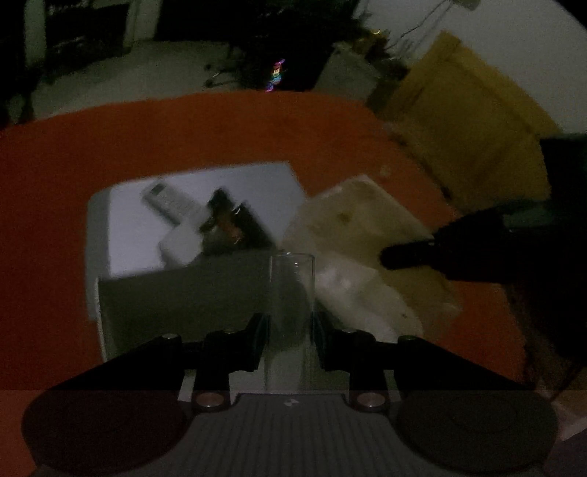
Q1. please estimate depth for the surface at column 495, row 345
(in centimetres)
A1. around 51.8cm

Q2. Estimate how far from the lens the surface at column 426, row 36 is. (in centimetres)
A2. around 95.0cm

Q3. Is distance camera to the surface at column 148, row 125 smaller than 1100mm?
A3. yes

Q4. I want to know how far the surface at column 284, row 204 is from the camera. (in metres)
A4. around 0.497m

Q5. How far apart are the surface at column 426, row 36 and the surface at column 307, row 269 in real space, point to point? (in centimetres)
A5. around 154.0cm

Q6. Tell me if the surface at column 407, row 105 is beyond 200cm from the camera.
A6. no

